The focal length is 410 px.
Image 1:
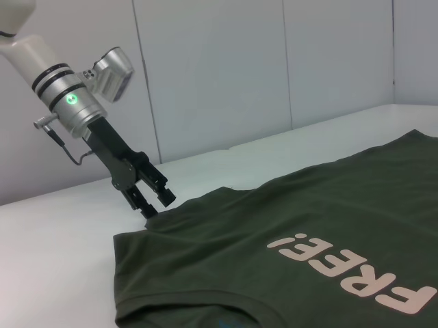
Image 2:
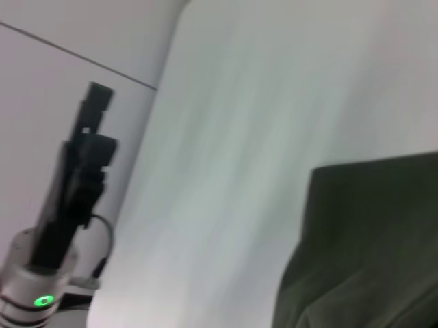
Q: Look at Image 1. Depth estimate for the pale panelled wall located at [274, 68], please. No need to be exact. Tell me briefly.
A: Maybe 42 inches.
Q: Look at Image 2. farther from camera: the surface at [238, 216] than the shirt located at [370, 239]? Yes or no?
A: yes
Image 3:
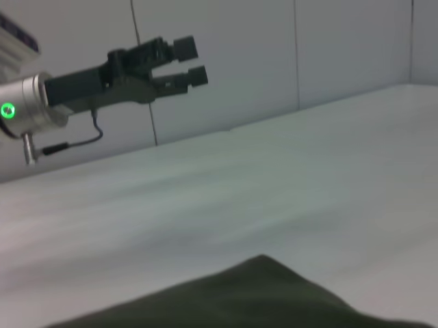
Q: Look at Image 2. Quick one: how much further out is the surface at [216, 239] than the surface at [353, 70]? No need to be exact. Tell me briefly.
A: by 4 inches
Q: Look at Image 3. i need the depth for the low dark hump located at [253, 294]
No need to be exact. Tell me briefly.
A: Somewhere near 13 inches.
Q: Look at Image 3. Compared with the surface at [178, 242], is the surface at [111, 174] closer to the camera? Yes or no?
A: no
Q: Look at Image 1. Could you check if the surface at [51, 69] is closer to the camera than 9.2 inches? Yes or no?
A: no
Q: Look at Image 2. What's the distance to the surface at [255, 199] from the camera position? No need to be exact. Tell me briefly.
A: About 18 inches.
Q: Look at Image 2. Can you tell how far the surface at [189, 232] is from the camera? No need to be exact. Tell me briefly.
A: Maybe 21 inches.
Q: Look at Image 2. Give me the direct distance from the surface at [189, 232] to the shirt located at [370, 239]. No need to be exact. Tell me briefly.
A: Somewhere around 11 inches.
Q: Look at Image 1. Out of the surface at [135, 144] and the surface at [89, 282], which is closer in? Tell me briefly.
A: Going with the surface at [89, 282].
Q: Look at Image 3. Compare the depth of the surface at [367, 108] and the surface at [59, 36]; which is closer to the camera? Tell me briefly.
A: Looks like the surface at [59, 36].
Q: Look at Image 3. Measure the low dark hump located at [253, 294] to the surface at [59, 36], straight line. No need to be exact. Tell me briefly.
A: 25 inches
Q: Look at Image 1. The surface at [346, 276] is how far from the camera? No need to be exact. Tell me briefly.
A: It's roughly 15 inches from the lens.
